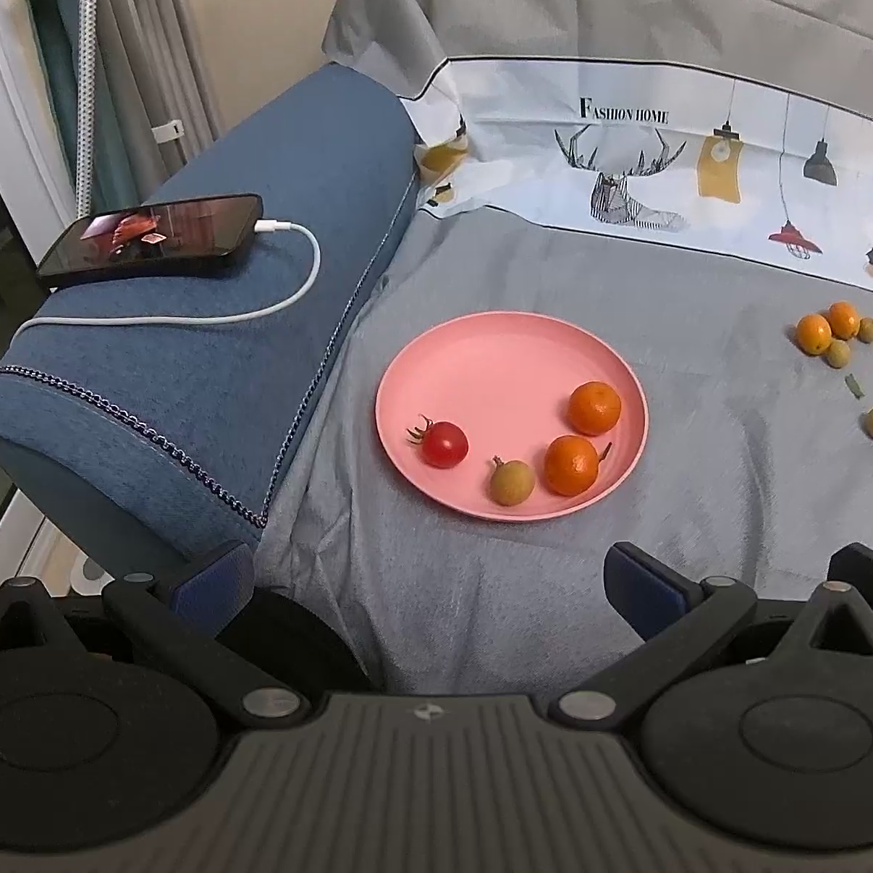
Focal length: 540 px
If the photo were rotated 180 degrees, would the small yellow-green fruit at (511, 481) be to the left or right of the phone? Left
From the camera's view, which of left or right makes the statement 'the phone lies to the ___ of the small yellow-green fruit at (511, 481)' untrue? Right
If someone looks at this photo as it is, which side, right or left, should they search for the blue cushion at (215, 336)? Left
